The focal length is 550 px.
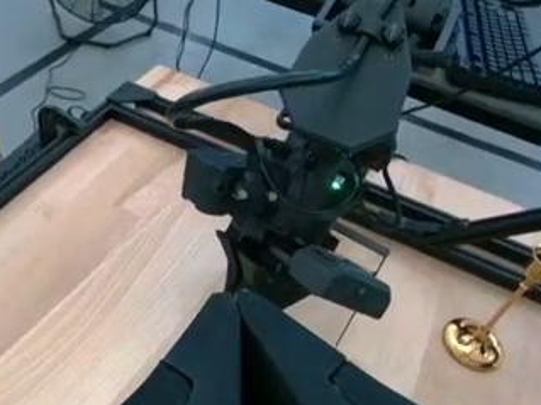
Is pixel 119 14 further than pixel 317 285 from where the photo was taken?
Yes

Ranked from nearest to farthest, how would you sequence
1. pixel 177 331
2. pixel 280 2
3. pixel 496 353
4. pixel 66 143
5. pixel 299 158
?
pixel 299 158 < pixel 177 331 < pixel 496 353 < pixel 66 143 < pixel 280 2

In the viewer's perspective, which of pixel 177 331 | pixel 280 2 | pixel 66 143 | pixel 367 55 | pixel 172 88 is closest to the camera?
pixel 367 55

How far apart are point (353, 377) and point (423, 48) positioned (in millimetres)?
321

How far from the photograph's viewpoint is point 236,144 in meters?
0.842

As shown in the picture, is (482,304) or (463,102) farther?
(463,102)

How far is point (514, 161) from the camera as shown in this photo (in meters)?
2.528

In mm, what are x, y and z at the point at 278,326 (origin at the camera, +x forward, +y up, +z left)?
(88, -20, -1)

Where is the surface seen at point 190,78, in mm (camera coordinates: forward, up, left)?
(961, 217, 142)

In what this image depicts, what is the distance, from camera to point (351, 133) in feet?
0.962

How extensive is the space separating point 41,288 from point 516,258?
1.970 feet

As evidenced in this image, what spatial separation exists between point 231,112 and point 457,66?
14.60 inches

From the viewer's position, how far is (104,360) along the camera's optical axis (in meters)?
0.400

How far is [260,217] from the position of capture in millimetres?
359

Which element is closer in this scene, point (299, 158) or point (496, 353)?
point (299, 158)

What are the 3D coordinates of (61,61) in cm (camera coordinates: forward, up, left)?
(242.2, 65.1, 96.0)

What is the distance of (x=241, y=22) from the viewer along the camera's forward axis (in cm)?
301.4

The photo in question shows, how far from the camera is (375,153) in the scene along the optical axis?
1.141 ft

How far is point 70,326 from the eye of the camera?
413 mm

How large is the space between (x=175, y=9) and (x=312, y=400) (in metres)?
3.164

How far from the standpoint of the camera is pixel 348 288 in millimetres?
309

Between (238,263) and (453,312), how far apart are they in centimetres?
40.5

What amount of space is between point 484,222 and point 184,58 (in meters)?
2.156
